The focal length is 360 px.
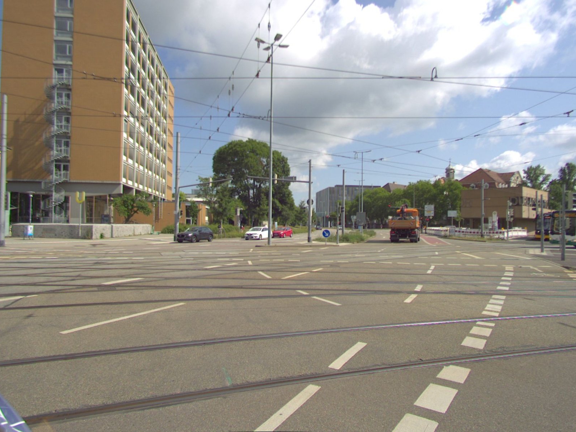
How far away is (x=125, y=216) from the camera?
2104 inches

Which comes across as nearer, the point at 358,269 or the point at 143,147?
the point at 358,269

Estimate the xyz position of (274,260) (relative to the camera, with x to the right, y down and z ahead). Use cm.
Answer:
(-67, 205, 1689)

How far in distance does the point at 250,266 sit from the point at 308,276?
3531 mm

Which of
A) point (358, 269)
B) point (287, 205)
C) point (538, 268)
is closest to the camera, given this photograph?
point (358, 269)

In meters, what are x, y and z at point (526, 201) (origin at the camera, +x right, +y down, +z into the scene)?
(37.02, -2.17, 57.47)

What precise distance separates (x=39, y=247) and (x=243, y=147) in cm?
5187

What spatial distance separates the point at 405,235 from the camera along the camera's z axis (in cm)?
3443

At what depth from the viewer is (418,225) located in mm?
36120

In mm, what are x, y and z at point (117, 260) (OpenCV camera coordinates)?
(-8041, 2009, 16570)

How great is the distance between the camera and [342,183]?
123 feet

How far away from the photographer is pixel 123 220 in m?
58.6

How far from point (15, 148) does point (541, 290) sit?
65857mm

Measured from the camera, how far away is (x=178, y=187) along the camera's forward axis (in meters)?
36.1

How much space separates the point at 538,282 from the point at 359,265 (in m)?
6.32

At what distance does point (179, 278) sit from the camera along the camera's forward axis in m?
10.8

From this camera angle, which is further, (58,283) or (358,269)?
(358,269)

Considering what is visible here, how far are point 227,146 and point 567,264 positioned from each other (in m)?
69.6

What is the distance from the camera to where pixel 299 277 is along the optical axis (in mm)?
11656

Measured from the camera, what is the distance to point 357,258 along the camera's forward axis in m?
18.9

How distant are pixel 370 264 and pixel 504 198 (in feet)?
172

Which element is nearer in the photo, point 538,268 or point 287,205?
point 538,268

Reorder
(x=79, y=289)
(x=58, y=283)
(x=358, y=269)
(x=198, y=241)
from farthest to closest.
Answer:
1. (x=198, y=241)
2. (x=358, y=269)
3. (x=58, y=283)
4. (x=79, y=289)
